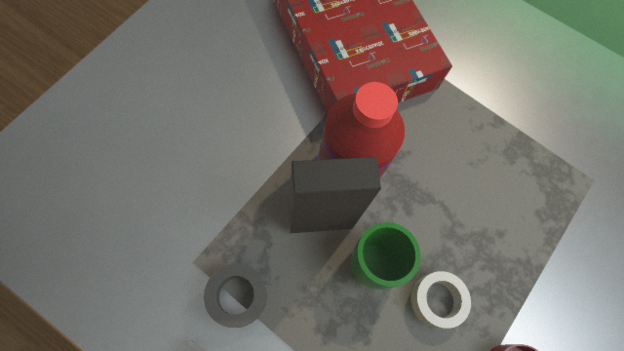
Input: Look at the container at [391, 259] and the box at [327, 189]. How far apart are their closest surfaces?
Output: 12 millimeters
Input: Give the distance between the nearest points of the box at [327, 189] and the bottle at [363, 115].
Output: 5 millimeters
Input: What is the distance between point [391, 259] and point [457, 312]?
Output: 72 millimeters
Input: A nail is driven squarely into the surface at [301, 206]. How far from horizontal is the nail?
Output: 0°
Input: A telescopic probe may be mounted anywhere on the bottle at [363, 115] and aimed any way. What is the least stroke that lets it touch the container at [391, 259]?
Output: 38 millimeters
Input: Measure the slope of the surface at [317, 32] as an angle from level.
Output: 0°
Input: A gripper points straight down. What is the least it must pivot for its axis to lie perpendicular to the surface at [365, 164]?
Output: 0°
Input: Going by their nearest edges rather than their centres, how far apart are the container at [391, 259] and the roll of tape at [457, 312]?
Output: 17 millimeters
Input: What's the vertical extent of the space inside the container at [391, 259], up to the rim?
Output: 56 millimeters
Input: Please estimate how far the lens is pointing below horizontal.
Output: 70°
